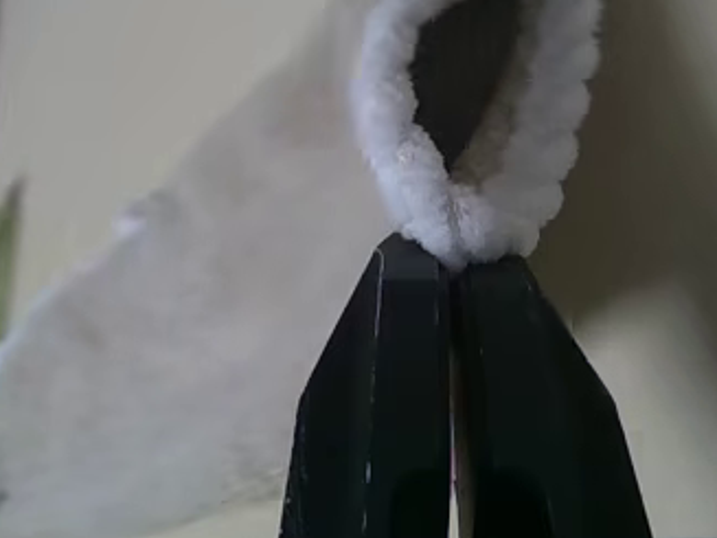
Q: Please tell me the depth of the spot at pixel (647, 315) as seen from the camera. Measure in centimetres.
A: 15.2
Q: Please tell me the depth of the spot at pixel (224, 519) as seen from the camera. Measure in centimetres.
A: 25.0
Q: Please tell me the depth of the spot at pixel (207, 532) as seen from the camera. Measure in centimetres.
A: 26.0
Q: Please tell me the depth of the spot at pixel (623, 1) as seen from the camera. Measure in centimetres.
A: 16.1
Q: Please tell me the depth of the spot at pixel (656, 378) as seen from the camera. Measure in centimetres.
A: 14.9
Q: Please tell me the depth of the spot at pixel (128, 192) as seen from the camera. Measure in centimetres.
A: 41.3
